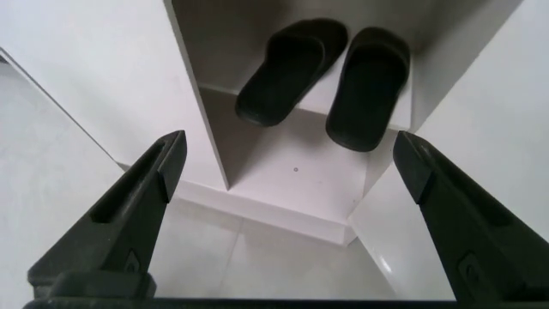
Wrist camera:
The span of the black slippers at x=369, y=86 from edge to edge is 8.4 cm.
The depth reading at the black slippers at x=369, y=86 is 38.3 cm.
